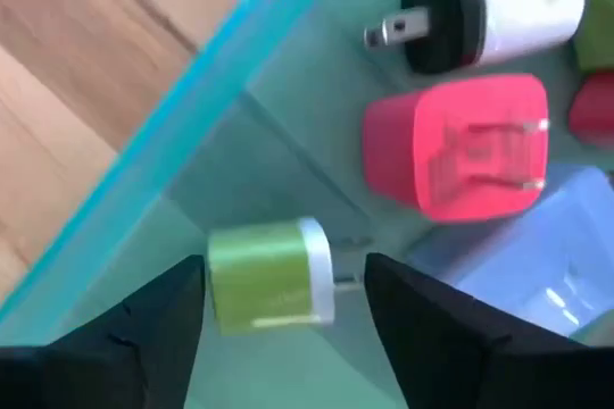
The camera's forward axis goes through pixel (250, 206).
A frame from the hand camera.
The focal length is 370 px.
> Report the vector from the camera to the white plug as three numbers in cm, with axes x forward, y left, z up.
(9.2, -5.7, 4.5)
